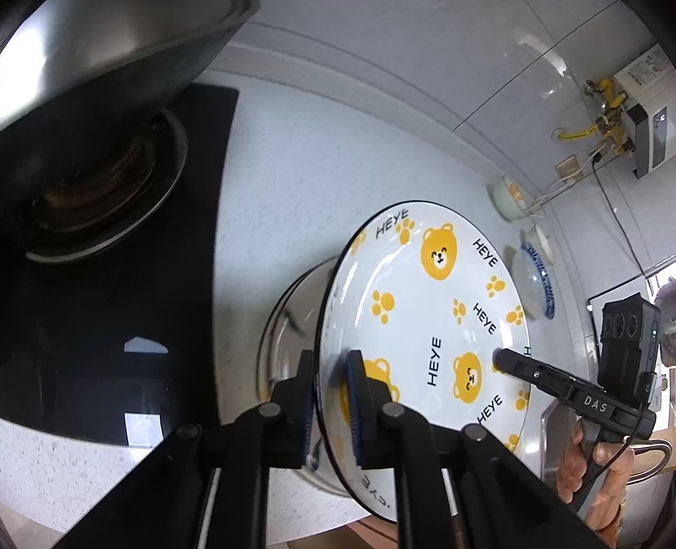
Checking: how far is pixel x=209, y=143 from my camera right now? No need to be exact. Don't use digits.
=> Twenty-three centimetres.
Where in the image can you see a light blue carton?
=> Not in view.
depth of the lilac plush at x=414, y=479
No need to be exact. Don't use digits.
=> No lilac plush in view.
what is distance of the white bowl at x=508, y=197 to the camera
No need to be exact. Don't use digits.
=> Fifty-one centimetres.
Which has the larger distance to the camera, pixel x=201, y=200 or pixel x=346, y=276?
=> Pixel x=201, y=200.
